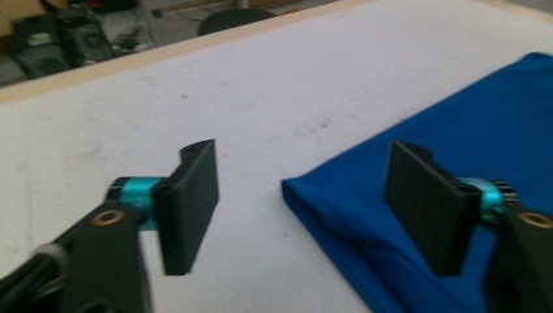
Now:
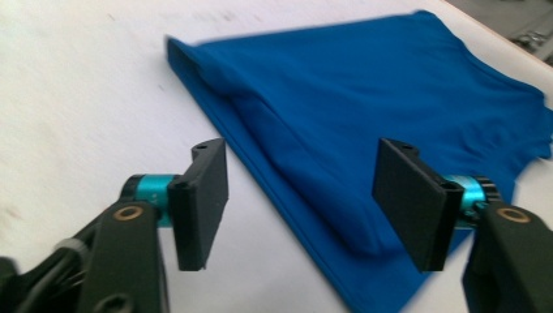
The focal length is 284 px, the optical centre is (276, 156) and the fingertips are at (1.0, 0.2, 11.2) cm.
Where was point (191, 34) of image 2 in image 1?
[297, 159]
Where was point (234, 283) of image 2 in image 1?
out of view
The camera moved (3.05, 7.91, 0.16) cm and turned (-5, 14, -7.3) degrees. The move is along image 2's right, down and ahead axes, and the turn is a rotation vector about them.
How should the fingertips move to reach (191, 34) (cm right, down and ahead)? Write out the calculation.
In image 1: (297, 159)
Lens distortion: small
Corrected for the turn = (297, 159) rotated by (5, -14, 7.3) degrees = (228, 132)
Shift in y = 132 - 34 = 98 px
Pixels from centre = 132 - 156 = -24 px
Depth = (focal length × move down - pixels from centre × move ahead) / shift = (284 × 7.91 - (-24) × 0.16) / 98 = (2246.44 - (-3.84)) / 98 = 2250.28 / 98 = 23.0 cm
Right of the camera ≈ -7.0 cm
Down from the camera ≈ -10.0 cm
Offset = (right, down, depth) - fingertips = (-7.0, -10.0, 23.0) - (1.0, 0.2, 11.2) = (-8.0, -10.2, 11.8) cm
Would the fingertips close on that exact spot? no
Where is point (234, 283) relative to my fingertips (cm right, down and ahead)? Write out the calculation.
In image 1: out of view, so can't triangulate
Estimated depth ≈ 12.5 cm
Right of the camera = (x - centre x) × depth / focal length = (234 - 276) × 12.5 / 284 = -1.8 cm
Down from the camera = (y - centre y) × depth / focal length = (283 - 156) × 12.5 / 284 = 5.6 cm
Offset = (right, down, depth) - fingertips = (-1.8, 5.6, 12.5) - (1.0, 0.2, 11.2) = (-2.8, 5.4, 1.3) cm
Would the fingertips close on that exact spot? no
